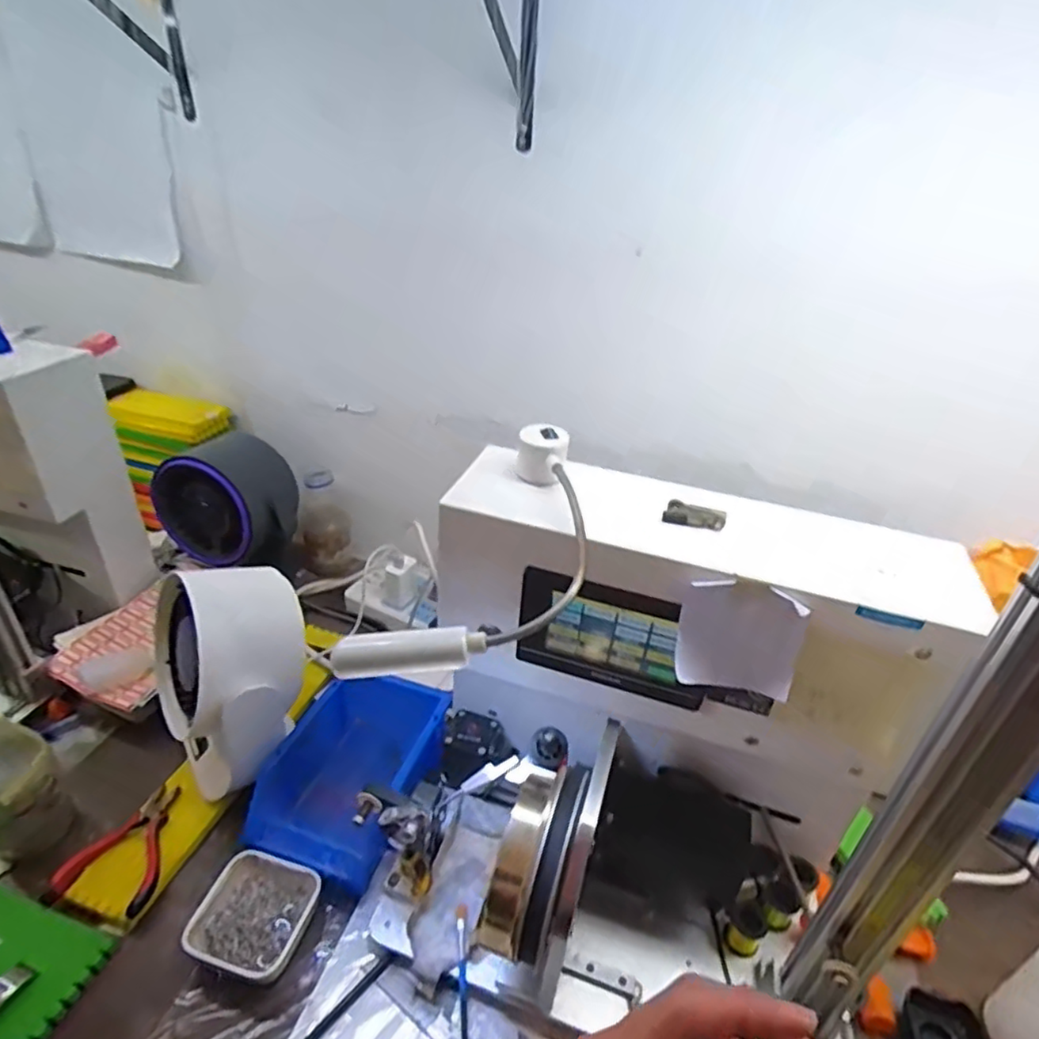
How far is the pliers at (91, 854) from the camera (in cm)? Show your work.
Edges: (46, 897), (181, 790)
Actual span across the line of sight ≈ 15.4 cm
Span in the image = √((181 − 46)² + (897 − 790)²) = 172 px
Focal length ≈ 630 px
Distance from the camera = focal length × actual span ÷ span in the image = 630 × 15.4 ÷ 172 = 56.4 cm
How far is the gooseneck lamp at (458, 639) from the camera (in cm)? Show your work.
Edges: (566, 431), (351, 679)
Actual span across the line of sight ≈ 20.7 cm
Span in the image = √((566 − 351)² + (679 − 431)²) = 328 px
Distance from the camera = focal length × actual span ÷ span in the image = 630 × 20.7 ÷ 328 = 39.8 cm
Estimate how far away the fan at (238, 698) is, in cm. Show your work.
Edges: (217, 568), (217, 800)
Actual span across the line of sight ≈ 23.2 cm
Span in the image = 800 − 568 = 232 px
Distance from the camera = focal length × actual span ÷ span in the image = 630 × 23.2 ÷ 232 = 63.0 cm
